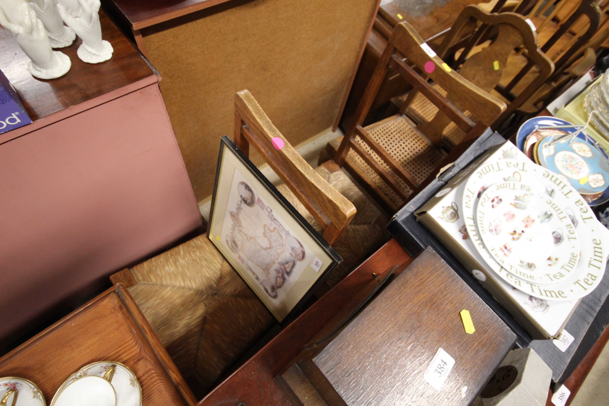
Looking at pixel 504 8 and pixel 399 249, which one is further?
pixel 504 8

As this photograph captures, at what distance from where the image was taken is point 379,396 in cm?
54

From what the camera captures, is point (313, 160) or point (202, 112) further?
point (313, 160)

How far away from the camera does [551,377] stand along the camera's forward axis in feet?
2.48

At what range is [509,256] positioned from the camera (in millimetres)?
787

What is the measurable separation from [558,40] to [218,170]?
2.82 m

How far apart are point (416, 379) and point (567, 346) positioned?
0.54 m

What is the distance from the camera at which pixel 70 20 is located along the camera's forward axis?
23.1 inches

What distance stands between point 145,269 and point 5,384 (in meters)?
0.48

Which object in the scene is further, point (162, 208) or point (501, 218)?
point (162, 208)

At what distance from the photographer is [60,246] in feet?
3.04

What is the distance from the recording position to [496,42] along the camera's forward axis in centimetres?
131

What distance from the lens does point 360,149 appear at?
1342 millimetres

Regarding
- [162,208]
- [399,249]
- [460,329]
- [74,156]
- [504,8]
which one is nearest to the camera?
[460,329]

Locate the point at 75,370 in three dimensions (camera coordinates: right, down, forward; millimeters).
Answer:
(-463, 339, 660)

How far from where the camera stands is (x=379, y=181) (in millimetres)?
1483

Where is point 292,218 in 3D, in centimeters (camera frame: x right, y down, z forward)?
(-3, 4, 77)

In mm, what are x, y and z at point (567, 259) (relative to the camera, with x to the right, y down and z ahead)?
(640, 138, 796)

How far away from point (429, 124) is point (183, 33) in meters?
1.11

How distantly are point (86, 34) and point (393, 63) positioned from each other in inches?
34.2

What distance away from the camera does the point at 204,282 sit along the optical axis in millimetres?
1107

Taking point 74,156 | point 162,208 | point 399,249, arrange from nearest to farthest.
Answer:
point 74,156, point 399,249, point 162,208

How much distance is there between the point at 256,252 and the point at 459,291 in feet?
1.87
